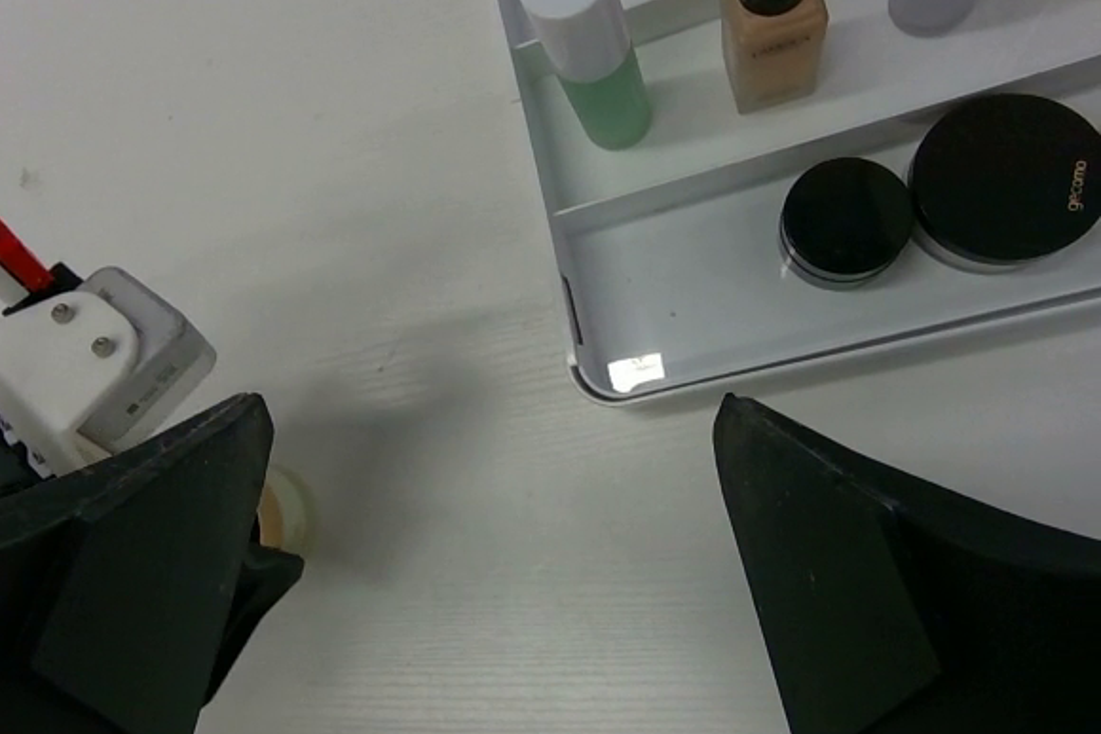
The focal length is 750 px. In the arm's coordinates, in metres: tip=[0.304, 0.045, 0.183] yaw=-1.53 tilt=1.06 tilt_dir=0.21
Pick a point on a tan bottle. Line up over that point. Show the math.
Tan bottle: pixel (773, 27)
Going straight down, the gripper lands at: (622, 424)
Gap right in the image ~ 0.069 m
Gap up in the image ~ 0.135 m
Image right, in the arm's axes = (cos(yaw), sin(yaw)) = (cos(-1.53), sin(-1.53)) = (0.041, -0.999)
Image up, in the arm's axes = (-sin(yaw), cos(yaw)) = (0.999, 0.041)
Move = gap right * image right + gap up * image up = 0.069 * (0.041, -0.999) + 0.135 * (0.999, 0.041) = (0.138, -0.063) m
Target = tip + move = (0.304, 0.045) + (0.138, -0.063) = (0.442, -0.018) m
Distance to move = sqrt(0.138**2 + (-0.063)**2) = 0.152 m
Lined up already (within 0.02 m)? 0.152 >= 0.02, so no
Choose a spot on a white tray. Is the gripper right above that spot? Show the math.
White tray: pixel (703, 294)
Going straight down, the gripper lands at: (622, 424)
Gap right in the image ~ 0.037 m
Gap up in the image ~ 0.054 m
Image right, in the arm's axes = (cos(yaw), sin(yaw)) = (cos(-1.53), sin(-1.53)) = (0.041, -0.999)
Image up, in the arm's axes = (-sin(yaw), cos(yaw)) = (0.999, 0.041)
Move = gap right * image right + gap up * image up = 0.037 * (0.041, -0.999) + 0.054 * (0.999, 0.041) = (0.055, -0.035) m
Target = tip + move = (0.304, 0.045) + (0.055, -0.035) = (0.359, 0.010) m
Distance to move = sqrt(0.055**2 + (-0.035)**2) = 0.065 m
Lined up (within 0.02 m)? 0.065 >= 0.02, so no
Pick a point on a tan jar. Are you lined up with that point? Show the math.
Tan jar: pixel (287, 507)
Going straight down, the gripper lands at: (622, 424)
Gap right in the image ~ -0.162 m
Gap up in the image ~ -0.037 m
Image right, in the arm's axes = (cos(yaw), sin(yaw)) = (cos(-1.53), sin(-1.53)) = (0.041, -0.999)
Image up, in the arm's axes = (-sin(yaw), cos(yaw)) = (0.999, 0.041)
Move = gap right * image right + gap up * image up = -0.162 * (0.041, -0.999) + (-0.037) * (0.999, 0.041) = (-0.044, 0.160) m
Target = tip + move = (0.304, 0.045) + (-0.044, 0.160) = (0.260, 0.205) m
Distance to move = sqrt((-0.044)**2 + 0.160**2) = 0.166 m
Lined up (within 0.02 m)? 0.166 >= 0.02, so no
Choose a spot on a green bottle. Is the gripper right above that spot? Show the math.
Green bottle: pixel (593, 52)
Going straight down, the gripper lands at: (622, 424)
Gap right in the image ~ 0.009 m (as if seen from straight overhead; perspective puts the point's pixel left of the landing spot)
Gap up in the image ~ 0.123 m
Image right, in the arm's axes = (cos(yaw), sin(yaw)) = (cos(-1.53), sin(-1.53)) = (0.041, -0.999)
Image up, in the arm's axes = (-sin(yaw), cos(yaw)) = (0.999, 0.041)
Move = gap right * image right + gap up * image up = 0.009 * (0.041, -0.999) + 0.123 * (0.999, 0.041) = (0.123, -0.004) m
Target = tip + move = (0.304, 0.045) + (0.123, -0.004) = (0.427, 0.041) m
Distance to move = sqrt(0.123**2 + (-0.004)**2) = 0.123 m
Lined up (within 0.02 m)? 0.123 >= 0.02, so no
